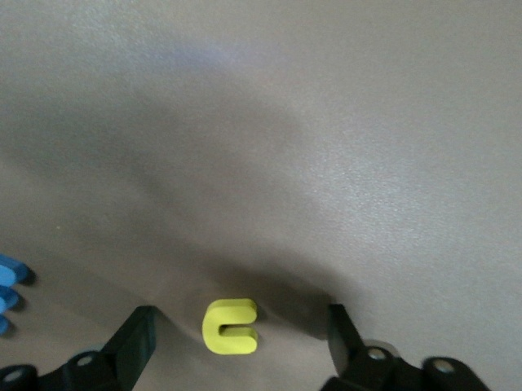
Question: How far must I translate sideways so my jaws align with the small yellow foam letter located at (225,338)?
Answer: 0.006 m to the left

